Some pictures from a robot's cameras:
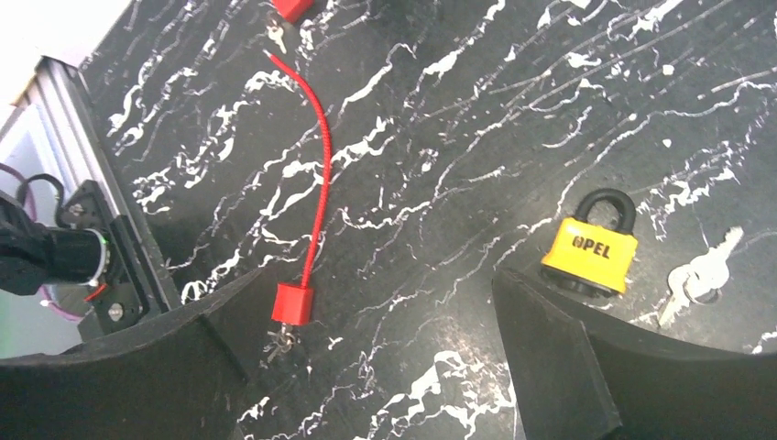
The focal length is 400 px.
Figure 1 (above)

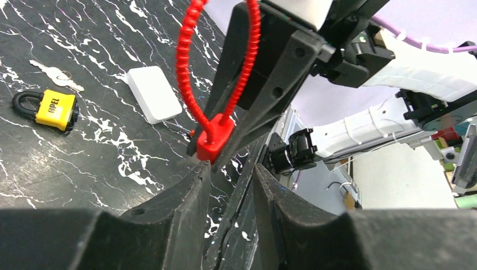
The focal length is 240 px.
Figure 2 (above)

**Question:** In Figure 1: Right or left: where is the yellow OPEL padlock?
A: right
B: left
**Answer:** A

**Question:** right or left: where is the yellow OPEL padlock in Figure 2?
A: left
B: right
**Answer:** A

